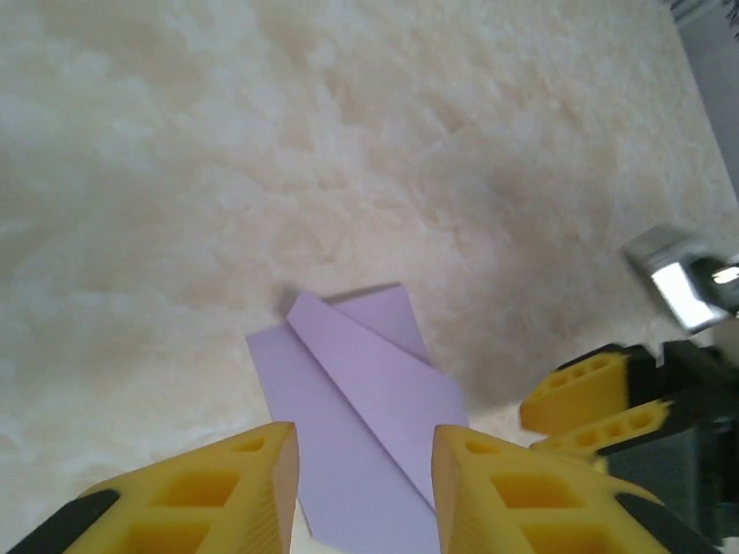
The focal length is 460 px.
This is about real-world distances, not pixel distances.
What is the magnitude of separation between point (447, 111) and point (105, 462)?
29.9 centimetres

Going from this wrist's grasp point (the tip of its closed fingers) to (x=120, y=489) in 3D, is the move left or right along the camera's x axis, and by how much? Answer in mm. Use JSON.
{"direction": "left", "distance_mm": 36}

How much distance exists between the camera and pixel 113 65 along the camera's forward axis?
0.707ft

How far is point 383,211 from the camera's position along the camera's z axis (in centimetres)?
27.8

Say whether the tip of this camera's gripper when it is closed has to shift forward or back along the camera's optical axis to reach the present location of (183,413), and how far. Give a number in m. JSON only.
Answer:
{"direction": "forward", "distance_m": 0.099}

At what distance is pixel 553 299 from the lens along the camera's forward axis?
340 mm

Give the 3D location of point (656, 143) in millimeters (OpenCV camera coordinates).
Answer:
(330, -154, 504)

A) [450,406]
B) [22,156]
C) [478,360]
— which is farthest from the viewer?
[478,360]

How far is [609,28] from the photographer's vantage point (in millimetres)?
518

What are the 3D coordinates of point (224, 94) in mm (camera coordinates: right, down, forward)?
(-74, -100, 242)

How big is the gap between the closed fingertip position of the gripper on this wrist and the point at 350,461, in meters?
0.143

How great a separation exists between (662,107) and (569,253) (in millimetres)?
319

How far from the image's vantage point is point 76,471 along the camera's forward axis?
16.9 centimetres

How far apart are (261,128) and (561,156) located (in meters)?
0.275

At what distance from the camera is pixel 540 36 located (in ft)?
1.415

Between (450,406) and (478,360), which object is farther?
(478,360)

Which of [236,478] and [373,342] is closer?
[236,478]

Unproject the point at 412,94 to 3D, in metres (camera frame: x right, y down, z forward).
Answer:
(0.036, -0.131, 0.318)

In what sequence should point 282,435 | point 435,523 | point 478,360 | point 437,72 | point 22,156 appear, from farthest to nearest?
1. point 437,72
2. point 478,360
3. point 435,523
4. point 22,156
5. point 282,435

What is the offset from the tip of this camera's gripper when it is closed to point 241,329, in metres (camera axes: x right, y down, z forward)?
(-0.058, -0.011, 0.121)

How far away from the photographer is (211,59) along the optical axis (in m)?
0.243

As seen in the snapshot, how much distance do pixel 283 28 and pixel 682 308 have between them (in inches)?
10.23

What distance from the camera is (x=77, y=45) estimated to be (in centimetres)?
20.9

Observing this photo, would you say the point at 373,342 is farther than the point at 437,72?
No

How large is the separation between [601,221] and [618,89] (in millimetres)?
190

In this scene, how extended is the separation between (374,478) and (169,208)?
6.55 inches

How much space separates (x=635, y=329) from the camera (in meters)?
0.386
